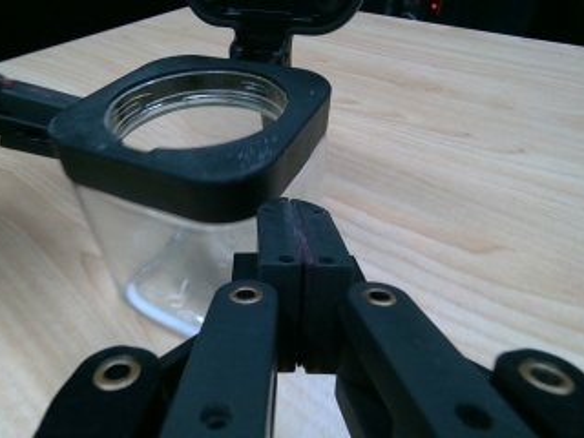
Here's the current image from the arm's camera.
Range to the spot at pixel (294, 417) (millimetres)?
approximately 130 millimetres
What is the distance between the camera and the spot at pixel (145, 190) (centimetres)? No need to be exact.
approximately 9 centimetres
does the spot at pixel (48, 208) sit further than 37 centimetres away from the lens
no
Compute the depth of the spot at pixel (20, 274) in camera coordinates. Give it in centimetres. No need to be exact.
approximately 17 centimetres
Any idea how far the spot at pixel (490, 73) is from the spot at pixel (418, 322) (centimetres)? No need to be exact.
approximately 35 centimetres
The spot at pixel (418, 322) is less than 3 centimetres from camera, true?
no
